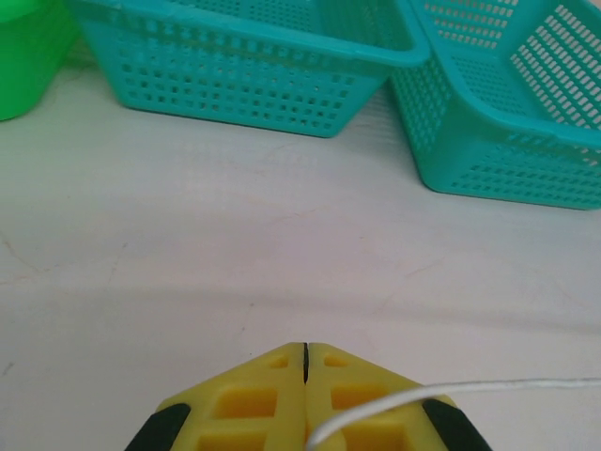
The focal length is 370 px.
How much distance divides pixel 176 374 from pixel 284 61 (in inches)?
7.95

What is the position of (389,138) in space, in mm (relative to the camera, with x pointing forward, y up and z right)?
(361, 85, 86)

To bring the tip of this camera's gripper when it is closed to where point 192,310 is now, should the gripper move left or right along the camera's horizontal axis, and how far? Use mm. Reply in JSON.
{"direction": "left", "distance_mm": 66}

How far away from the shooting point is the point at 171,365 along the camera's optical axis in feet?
0.653

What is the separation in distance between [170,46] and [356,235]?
0.181 meters

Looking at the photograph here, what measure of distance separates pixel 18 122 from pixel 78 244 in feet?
0.409

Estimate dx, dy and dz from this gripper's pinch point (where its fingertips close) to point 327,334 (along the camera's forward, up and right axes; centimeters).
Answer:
(13.5, -3.3, 1.5)

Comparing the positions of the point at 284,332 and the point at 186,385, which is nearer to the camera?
the point at 186,385

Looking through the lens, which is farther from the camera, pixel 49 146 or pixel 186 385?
pixel 49 146

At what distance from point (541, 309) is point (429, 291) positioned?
9.2cm

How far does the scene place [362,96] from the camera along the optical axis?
0.285 metres

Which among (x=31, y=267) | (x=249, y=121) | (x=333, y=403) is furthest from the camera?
(x=249, y=121)

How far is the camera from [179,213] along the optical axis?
258 mm

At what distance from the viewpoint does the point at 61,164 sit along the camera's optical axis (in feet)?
0.856

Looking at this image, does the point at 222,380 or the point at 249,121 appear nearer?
the point at 222,380

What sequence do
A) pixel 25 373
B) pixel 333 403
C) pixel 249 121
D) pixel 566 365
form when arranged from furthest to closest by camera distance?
pixel 249 121
pixel 566 365
pixel 25 373
pixel 333 403

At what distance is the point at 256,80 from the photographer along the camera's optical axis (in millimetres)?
263

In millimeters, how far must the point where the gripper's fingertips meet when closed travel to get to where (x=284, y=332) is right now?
134

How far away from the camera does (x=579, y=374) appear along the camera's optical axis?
0.821 feet

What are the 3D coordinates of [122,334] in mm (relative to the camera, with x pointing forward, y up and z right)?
(203, -61, -99)

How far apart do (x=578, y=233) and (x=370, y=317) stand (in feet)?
0.788

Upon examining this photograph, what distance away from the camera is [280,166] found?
0.307 m

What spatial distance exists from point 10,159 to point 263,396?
0.914 ft

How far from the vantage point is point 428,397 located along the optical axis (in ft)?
0.212

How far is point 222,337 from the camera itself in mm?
214

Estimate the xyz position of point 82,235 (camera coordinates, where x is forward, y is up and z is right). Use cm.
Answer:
(23.3, -0.7, -13.9)

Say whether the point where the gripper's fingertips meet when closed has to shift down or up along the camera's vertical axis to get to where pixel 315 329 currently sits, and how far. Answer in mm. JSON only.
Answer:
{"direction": "down", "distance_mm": 30}
